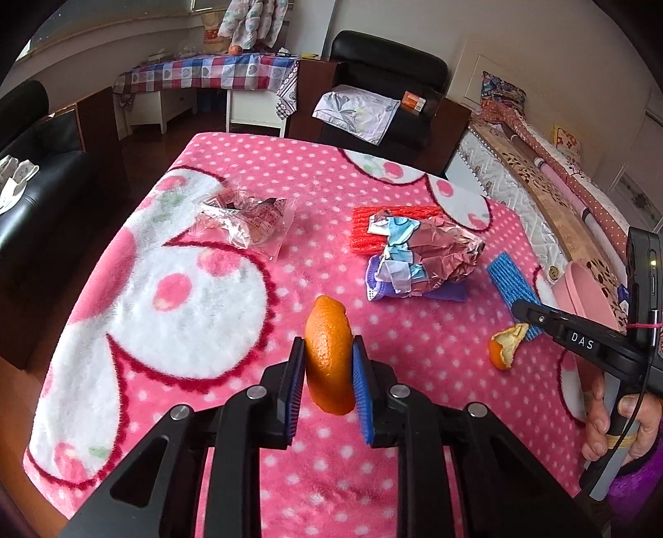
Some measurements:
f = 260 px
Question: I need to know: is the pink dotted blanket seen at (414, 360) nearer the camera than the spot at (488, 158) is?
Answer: Yes.

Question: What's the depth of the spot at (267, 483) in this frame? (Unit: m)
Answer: About 0.105 meters.

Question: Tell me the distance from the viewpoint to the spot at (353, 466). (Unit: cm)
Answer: About 12.0 centimeters.

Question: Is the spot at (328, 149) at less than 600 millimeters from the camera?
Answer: Yes.

